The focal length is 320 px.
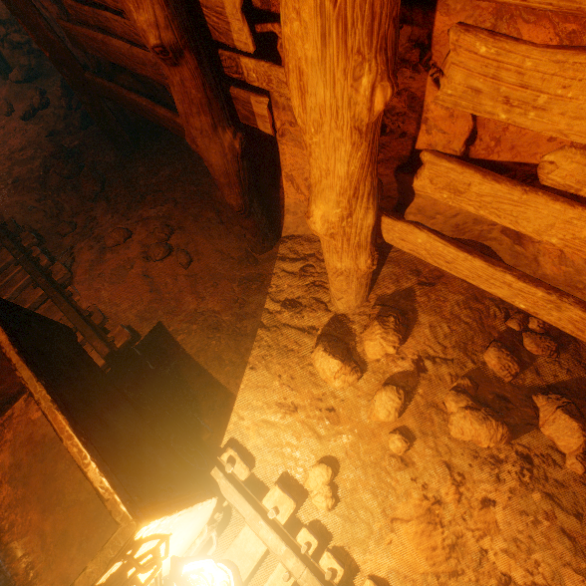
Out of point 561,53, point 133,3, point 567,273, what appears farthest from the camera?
point 567,273

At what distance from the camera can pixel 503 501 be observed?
2097 mm

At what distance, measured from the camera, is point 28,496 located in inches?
71.2

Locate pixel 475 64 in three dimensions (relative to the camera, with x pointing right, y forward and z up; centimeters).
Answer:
(60, 105, 76)

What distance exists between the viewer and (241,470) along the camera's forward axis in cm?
235

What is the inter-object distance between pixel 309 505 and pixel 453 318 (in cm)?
180

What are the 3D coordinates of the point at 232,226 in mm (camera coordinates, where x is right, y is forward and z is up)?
(-653, 3406, 715)

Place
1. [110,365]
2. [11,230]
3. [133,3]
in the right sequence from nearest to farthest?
[133,3] < [110,365] < [11,230]

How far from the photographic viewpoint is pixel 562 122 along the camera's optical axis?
3.37 ft

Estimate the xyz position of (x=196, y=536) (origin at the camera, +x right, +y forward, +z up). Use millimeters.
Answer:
(-539, 1796, -1360)

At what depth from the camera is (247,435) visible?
256cm

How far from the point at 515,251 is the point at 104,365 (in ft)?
12.1

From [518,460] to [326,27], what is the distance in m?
2.69

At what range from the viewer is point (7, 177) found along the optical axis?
4237mm

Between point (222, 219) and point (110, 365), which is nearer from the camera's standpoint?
point (110, 365)

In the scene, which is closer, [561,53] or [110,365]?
[561,53]

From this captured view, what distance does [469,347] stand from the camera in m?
2.58

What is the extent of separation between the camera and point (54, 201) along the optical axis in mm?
4132

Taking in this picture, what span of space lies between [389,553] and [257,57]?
338 cm

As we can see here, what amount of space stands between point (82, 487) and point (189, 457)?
61cm

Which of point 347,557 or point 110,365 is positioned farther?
point 110,365

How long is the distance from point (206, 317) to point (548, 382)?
2.82 m

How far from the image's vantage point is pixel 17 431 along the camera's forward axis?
6.50 ft
